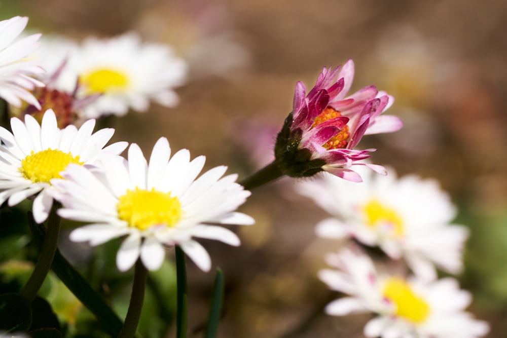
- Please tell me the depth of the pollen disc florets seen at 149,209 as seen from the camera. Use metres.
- 0.096 m
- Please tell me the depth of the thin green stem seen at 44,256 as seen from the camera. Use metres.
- 0.099 m
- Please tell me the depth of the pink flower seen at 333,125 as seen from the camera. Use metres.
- 0.102 m
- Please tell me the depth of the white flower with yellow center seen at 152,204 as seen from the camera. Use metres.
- 0.097 m
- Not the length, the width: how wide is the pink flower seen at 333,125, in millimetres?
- 15 mm
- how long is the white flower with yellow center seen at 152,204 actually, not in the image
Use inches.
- 0.9 in
